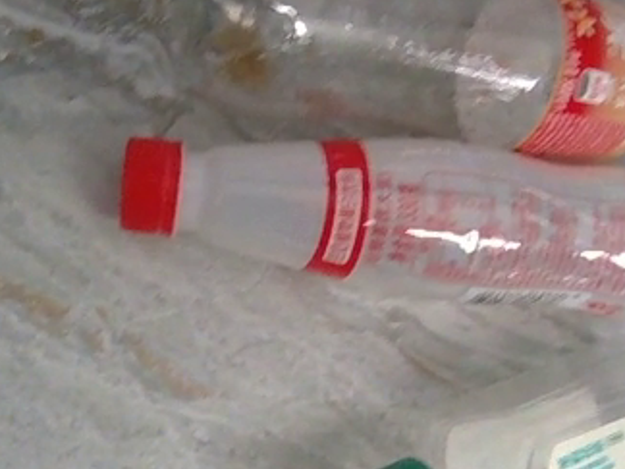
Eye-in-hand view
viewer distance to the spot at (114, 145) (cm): 25
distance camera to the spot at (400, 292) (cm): 25
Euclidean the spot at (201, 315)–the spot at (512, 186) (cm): 11
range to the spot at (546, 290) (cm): 26
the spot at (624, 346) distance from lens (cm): 32
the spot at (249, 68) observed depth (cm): 24
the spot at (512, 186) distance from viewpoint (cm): 25
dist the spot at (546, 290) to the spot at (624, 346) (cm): 9
